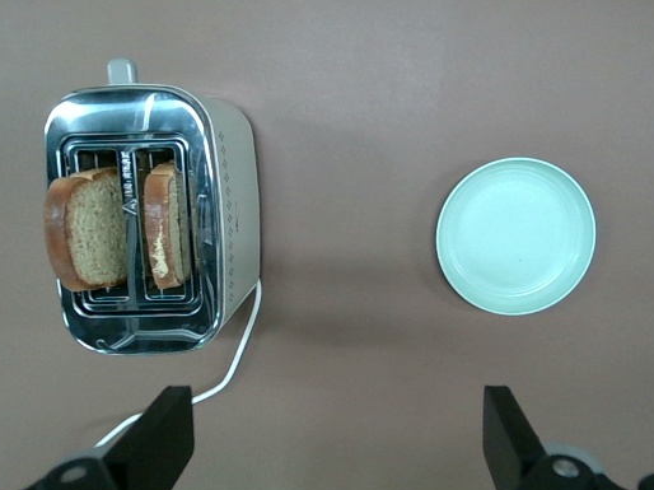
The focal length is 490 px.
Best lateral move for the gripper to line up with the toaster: left.
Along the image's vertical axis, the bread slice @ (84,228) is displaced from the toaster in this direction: down.
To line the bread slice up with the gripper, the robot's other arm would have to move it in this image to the right.
